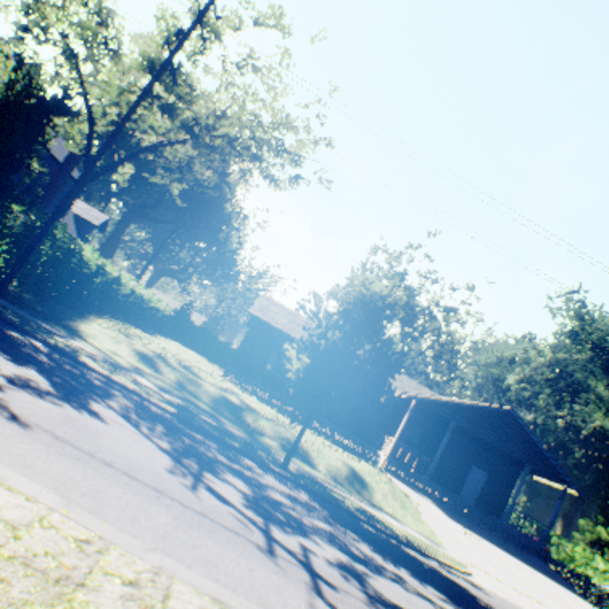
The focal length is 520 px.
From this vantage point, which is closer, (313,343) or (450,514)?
(313,343)

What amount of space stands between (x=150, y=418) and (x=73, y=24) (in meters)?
17.3

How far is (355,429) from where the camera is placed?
109ft

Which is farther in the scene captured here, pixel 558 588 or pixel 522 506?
pixel 522 506

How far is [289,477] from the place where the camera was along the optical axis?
46.4 feet

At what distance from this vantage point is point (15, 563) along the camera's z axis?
379cm

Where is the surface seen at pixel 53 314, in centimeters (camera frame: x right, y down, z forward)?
(-931, 35, 1978)

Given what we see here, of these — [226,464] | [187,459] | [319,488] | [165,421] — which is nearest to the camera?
[187,459]

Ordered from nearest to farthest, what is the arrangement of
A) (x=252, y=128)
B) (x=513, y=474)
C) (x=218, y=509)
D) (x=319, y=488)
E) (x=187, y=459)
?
(x=218, y=509) < (x=187, y=459) < (x=319, y=488) < (x=252, y=128) < (x=513, y=474)

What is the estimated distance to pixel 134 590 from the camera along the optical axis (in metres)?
4.35

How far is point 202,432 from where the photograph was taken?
14023mm

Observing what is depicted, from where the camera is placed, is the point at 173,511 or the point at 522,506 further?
the point at 522,506

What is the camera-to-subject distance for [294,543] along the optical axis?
8366mm

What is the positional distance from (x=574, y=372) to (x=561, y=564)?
155 feet

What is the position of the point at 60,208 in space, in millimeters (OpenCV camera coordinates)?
(-7065, -2819, 15218)

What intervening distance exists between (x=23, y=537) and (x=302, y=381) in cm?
1148

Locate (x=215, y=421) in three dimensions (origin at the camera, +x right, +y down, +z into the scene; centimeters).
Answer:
(-278, 366, 1668)

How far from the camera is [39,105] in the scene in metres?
15.3

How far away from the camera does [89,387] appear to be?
11.6 meters

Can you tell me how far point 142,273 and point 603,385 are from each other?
64578mm

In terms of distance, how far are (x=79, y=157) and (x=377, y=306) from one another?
31.2 m

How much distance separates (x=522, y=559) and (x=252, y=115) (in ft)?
82.1

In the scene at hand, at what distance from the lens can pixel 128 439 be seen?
9074 mm
